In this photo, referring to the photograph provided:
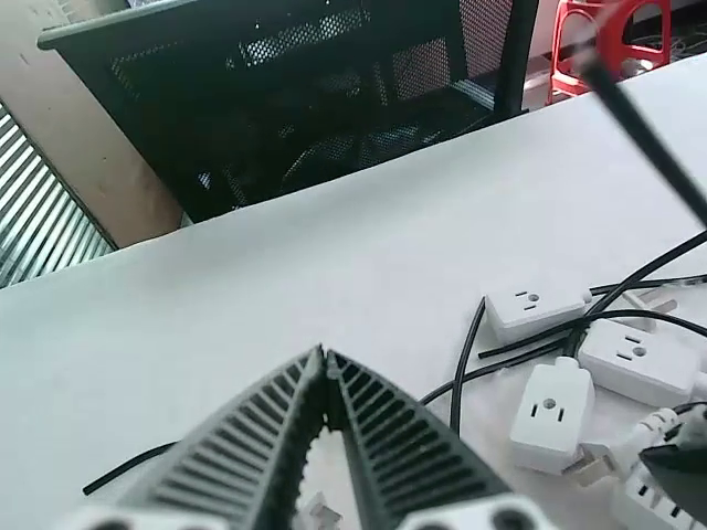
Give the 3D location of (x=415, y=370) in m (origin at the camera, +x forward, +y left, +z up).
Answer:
(0.291, -0.036, -0.061)

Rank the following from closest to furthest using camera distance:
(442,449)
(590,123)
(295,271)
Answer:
(442,449) → (295,271) → (590,123)

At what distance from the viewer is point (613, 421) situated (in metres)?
0.238

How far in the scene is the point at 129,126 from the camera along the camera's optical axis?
1.705 ft

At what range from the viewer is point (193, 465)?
8.9 centimetres

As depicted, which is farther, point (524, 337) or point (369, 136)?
point (369, 136)

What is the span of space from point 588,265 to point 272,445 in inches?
10.98

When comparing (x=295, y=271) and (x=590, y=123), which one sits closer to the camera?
(x=295, y=271)

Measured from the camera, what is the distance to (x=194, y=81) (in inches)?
20.42

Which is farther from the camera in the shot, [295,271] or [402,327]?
[295,271]

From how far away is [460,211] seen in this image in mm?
400

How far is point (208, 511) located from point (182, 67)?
1.659 feet

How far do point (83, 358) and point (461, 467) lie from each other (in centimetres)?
37.7

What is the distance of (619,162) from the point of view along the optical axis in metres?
0.392

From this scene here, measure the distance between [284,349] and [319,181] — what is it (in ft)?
1.270

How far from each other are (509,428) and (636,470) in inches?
2.38

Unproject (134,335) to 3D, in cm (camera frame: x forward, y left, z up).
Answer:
(39.1, 17.2, -5.4)

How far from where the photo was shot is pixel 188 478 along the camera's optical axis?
0.282ft

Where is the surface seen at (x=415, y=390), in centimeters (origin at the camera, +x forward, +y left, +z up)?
(28.0, -3.4, -7.0)

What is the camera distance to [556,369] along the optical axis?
9.65 inches

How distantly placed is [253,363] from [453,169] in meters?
0.250

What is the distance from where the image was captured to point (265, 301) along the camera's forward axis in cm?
37.8

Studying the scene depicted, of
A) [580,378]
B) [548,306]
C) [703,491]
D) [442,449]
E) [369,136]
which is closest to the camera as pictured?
[442,449]
